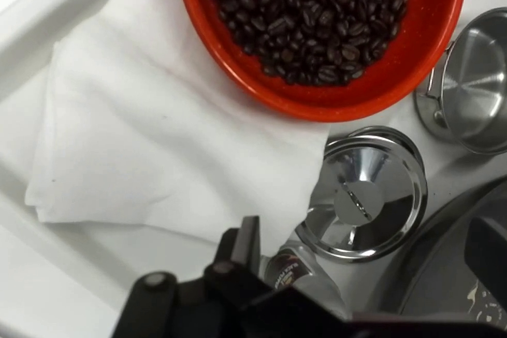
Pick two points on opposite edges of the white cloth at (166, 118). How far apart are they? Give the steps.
Actual span ≈ 14.5 cm
Edges: (46, 101), (325, 141)
Span in the image = √((325 - 46)² + (141 - 101)²) = 282 px
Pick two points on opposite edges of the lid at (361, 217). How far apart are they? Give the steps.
Actual span ≈ 9.8 cm
Edges: (345, 261), (390, 139)
Span in the image = √((390 - 345)² + (261 - 139)²) = 130 px
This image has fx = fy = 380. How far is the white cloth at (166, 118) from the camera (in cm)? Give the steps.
Distance from the camera = focal length × actual span / span in the image = 380 × 14.5 / 282 = 19.5 cm
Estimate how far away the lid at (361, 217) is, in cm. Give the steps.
Distance from the camera = focal length × actual span / span in the image = 380 × 9.8 / 130 = 28.6 cm
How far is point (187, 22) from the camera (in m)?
0.204
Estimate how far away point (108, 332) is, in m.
0.249
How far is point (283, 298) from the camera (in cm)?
9.5
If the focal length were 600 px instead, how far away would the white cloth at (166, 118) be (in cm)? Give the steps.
Distance from the camera = focal length × actual span / span in the image = 600 × 14.5 / 282 = 30.9 cm
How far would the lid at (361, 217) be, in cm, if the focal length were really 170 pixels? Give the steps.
Distance from the camera = focal length × actual span / span in the image = 170 × 9.8 / 130 = 12.8 cm
